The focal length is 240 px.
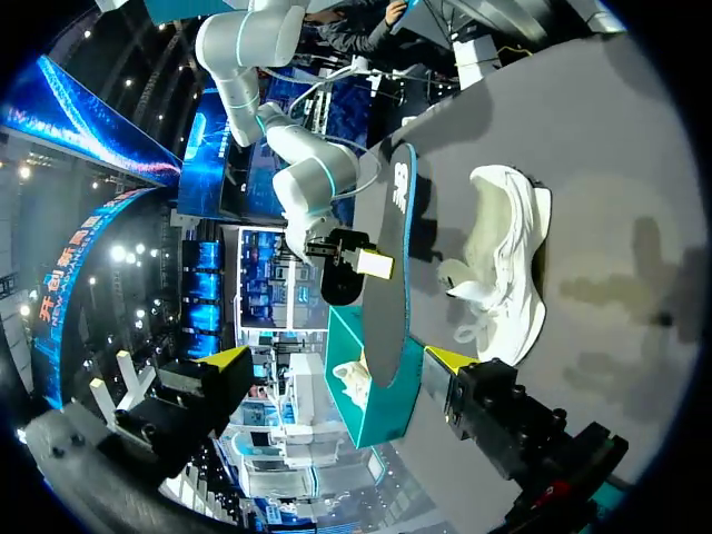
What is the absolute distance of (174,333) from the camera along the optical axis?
529.5cm

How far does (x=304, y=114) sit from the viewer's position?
7.481 ft

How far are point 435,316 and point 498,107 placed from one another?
1.496 ft

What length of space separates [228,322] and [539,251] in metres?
6.785

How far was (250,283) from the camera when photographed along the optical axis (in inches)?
220.30

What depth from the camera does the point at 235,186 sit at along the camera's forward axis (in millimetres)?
2419

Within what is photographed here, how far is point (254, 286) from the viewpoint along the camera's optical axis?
18.478ft

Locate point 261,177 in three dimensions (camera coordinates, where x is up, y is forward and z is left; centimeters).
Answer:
(103.2, 248.1, 100.0)

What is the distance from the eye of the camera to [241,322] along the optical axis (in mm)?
5681

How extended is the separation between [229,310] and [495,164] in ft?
21.668

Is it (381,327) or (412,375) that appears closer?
(381,327)

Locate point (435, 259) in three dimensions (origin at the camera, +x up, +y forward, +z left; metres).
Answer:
(0.014, 0.500, -0.195)

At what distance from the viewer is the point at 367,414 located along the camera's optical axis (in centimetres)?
46.3

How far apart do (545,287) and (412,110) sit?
7.290 feet

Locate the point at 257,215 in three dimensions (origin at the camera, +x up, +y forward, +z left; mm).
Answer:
(597, 2583, 1060)

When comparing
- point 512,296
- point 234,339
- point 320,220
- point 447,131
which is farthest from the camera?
point 234,339

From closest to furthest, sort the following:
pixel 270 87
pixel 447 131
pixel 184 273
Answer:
pixel 447 131 < pixel 270 87 < pixel 184 273

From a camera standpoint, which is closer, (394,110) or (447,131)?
(447,131)

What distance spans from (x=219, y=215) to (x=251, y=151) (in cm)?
86.0

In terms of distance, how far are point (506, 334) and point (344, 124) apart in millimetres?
2631

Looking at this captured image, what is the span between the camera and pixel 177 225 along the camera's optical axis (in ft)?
16.264

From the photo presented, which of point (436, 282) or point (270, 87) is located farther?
point (270, 87)

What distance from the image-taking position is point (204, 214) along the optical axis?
209.6cm
